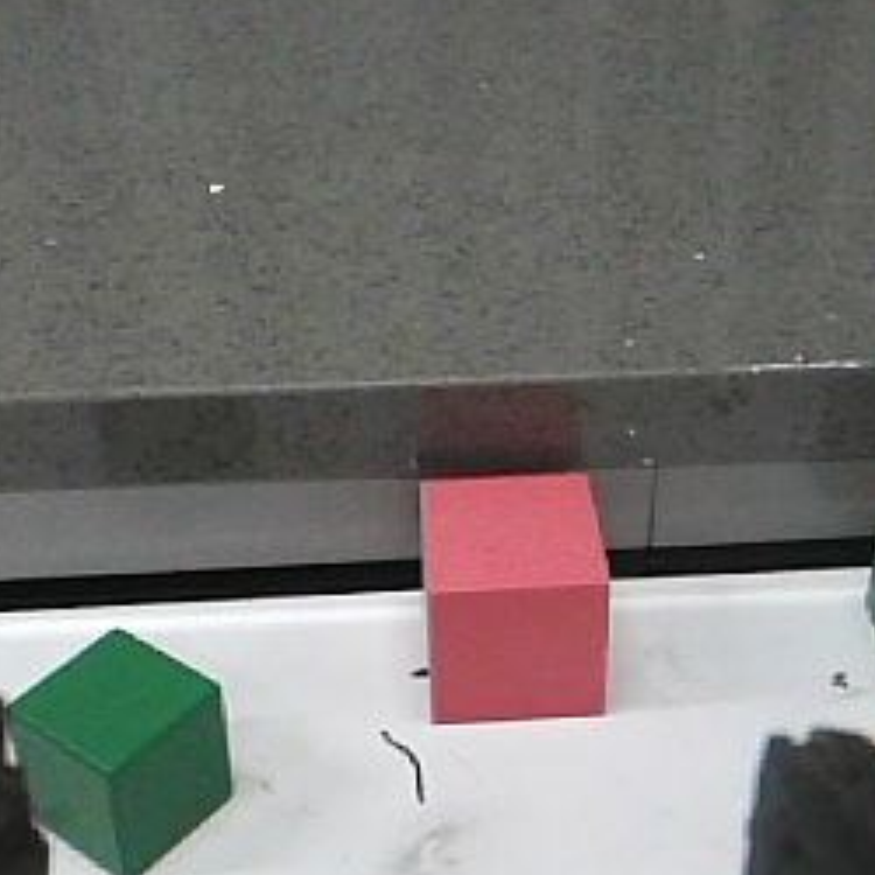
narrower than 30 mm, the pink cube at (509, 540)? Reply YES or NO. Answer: NO
